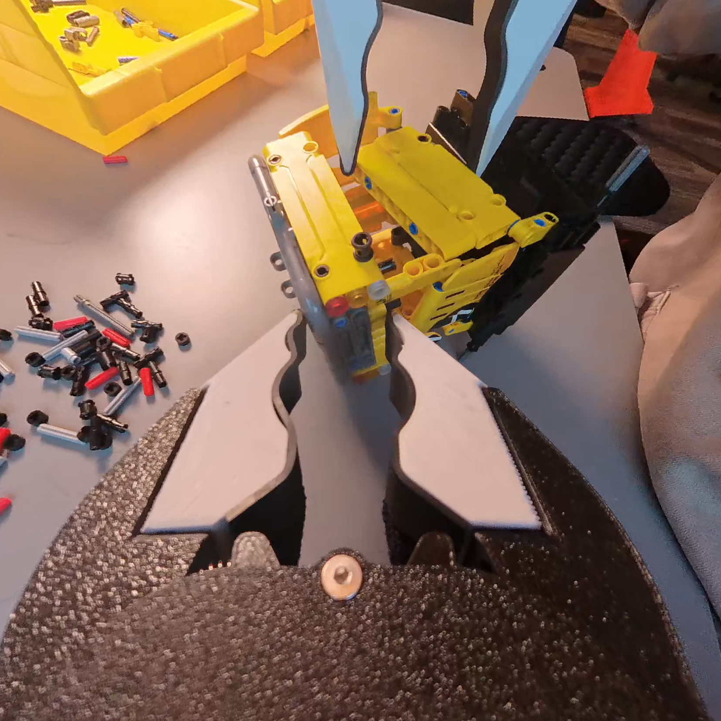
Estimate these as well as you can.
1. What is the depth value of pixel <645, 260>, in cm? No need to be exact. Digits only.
30
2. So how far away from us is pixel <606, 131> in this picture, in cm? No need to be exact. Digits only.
37
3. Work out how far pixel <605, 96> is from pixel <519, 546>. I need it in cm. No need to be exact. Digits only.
266
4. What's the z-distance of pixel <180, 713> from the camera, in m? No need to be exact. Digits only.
0.04
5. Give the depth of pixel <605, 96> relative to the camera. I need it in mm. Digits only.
1891
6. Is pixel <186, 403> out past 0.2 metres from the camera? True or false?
False
